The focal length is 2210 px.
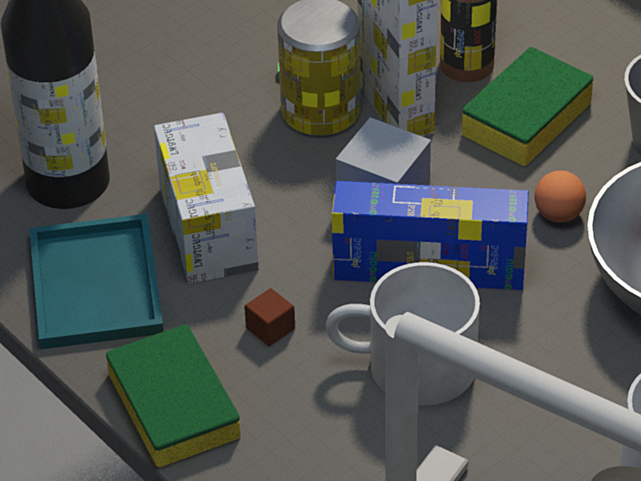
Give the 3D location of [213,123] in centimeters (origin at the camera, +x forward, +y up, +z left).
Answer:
(193.7, 10.2, 9.4)

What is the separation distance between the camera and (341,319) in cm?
180.2

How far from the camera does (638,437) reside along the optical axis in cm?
147.2

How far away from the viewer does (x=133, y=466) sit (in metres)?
1.800

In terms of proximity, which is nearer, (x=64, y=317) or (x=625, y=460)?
(x=625, y=460)

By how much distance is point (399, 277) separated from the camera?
1.817 m

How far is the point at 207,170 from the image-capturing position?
189.6 cm

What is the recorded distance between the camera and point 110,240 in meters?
1.945

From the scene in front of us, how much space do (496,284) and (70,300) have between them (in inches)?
14.38

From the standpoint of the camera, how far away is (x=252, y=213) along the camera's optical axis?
1.870m

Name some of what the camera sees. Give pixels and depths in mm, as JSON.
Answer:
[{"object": "box", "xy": [429, 231], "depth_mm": 1856}, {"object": "sponge", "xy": [173, 395], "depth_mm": 1786}]

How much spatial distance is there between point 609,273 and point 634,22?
41.0cm

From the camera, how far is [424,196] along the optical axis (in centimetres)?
186.3

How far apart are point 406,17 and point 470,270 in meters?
0.229

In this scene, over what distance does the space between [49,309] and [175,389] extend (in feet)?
0.533

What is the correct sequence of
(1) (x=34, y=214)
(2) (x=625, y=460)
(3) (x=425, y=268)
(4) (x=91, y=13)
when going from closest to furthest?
(2) (x=625, y=460)
(3) (x=425, y=268)
(1) (x=34, y=214)
(4) (x=91, y=13)

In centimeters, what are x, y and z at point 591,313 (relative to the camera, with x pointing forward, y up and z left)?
(187.7, -6.2, -23.0)

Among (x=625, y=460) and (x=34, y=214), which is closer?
(x=625, y=460)
